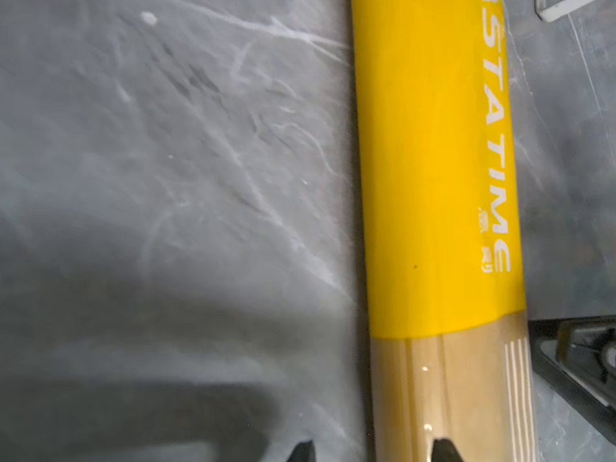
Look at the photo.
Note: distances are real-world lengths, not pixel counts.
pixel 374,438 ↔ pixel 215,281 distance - 7 centimeters
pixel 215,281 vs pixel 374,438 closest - pixel 215,281
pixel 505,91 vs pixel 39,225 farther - pixel 505,91
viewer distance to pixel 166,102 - 10 centimeters
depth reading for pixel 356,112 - 13 centimeters
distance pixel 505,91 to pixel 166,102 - 12 centimeters
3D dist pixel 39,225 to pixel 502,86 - 15 centimeters
